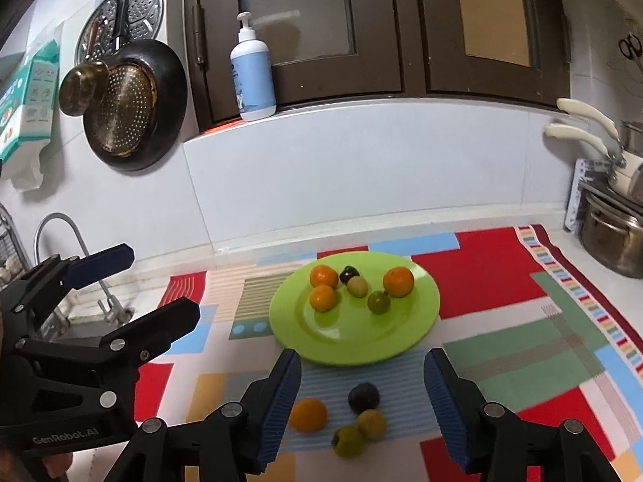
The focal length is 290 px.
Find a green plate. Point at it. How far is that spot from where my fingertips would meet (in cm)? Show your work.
Where the fingertips would meet: pixel (365, 356), depth ≈ 12.9 cm
Green plate: pixel (344, 336), depth ≈ 33.5 cm
Ahead = object depth − fingertip depth = 33.5 − 12.9 = 20.6 cm
Right of the fingertips ≈ -2.3 cm
Down from the fingertips ≈ 3.3 cm
Distance = √(ahead² + right² + down²) = √(20.6² + (-2.3)² + 3.3²) = 21.0 cm
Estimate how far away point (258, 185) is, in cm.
41.7
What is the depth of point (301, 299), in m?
0.387
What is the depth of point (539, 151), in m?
0.430
